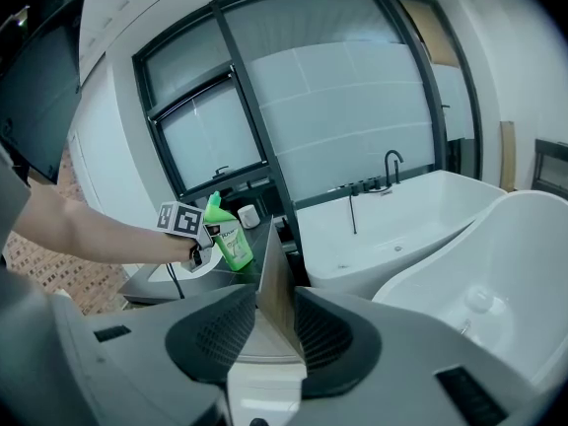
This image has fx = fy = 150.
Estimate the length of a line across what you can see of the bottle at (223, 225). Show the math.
True size ≈ 22.4 cm
Endpoints: (209, 199), (246, 266)
Size in the image = √((246 − 209)² + (266 − 199)²) = 77 px
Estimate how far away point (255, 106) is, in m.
0.92
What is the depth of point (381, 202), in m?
1.04
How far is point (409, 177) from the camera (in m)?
1.10
